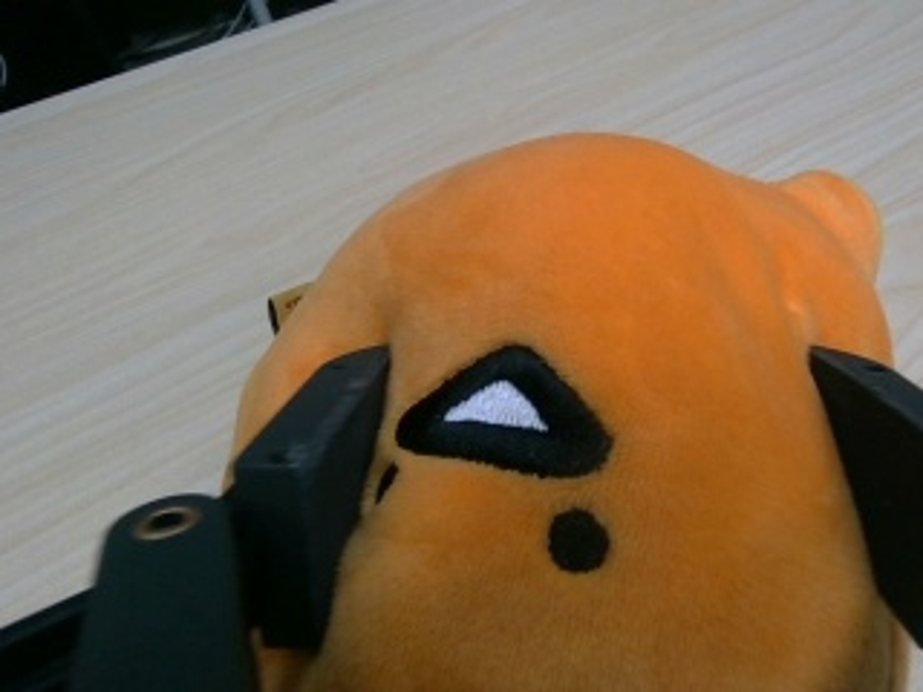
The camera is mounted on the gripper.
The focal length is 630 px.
**If a marble started at the plush and rolled straight toward the right edge of the photo, would it cross the photo's centre line?**
No

**With y measured upward from the image's bottom edge, is the y of the stitched black eye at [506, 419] less than the y of the plush?**
No

